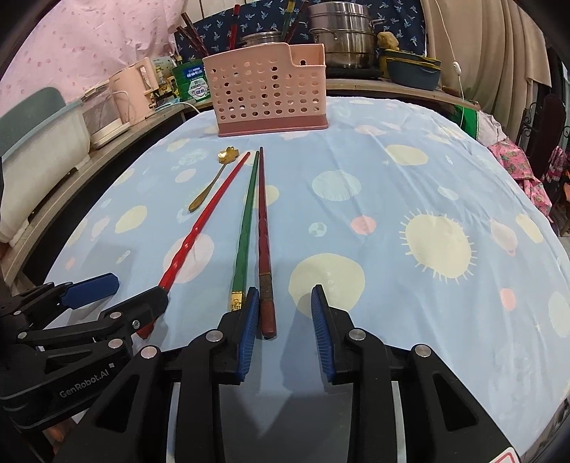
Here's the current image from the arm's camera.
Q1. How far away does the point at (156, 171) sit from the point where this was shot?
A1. Approx. 0.284 m.

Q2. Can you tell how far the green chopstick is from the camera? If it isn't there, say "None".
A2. Approx. 0.167 m.

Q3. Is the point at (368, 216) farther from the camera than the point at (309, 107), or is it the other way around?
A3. The point at (309, 107).

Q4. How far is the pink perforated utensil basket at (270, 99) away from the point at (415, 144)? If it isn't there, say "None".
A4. Approx. 0.219 m.

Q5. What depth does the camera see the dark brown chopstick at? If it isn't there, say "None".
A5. Approx. 0.156 m.

